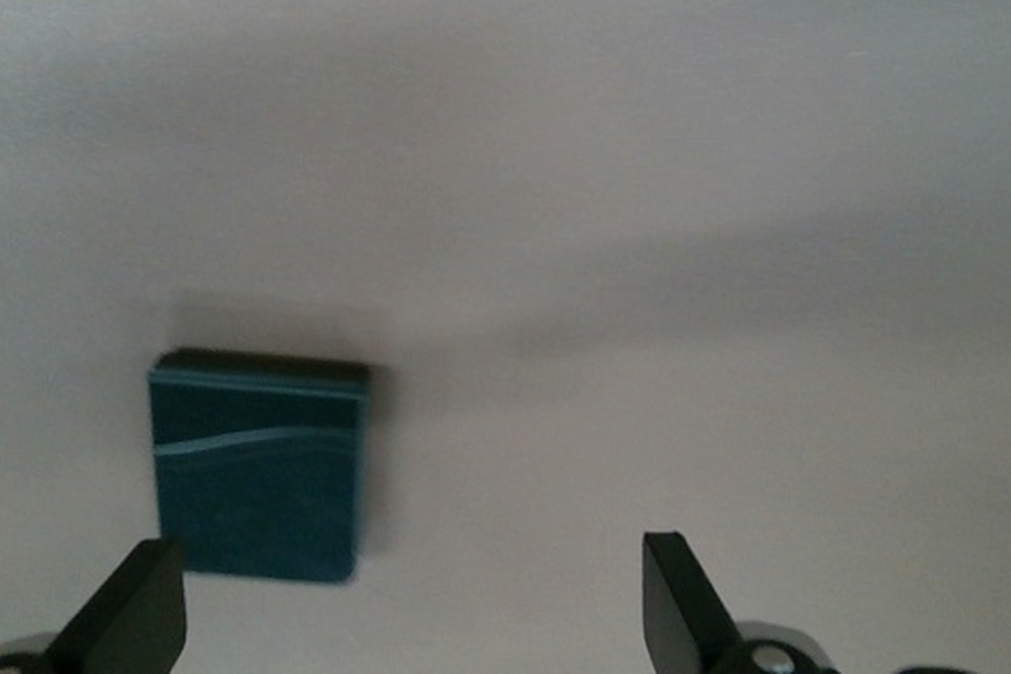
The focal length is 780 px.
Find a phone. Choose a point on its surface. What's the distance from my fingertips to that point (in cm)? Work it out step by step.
Where the fingertips would meet: pixel (413, 549), depth ≈ 16.4 cm
Phone: pixel (261, 467), depth ≈ 26.0 cm
Ahead = object depth - fingertip depth = 26.0 - 16.4 = 9.6 cm
Right of the fingertips ≈ -5.7 cm
Down from the fingertips ≈ 0.8 cm
Straight-line distance = √(ahead² + right² + down²) = √(9.6² + (-5.7)² + 0.8²) = 11.2 cm
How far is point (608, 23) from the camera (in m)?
0.22
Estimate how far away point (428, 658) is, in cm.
31.0
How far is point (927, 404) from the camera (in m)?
0.26
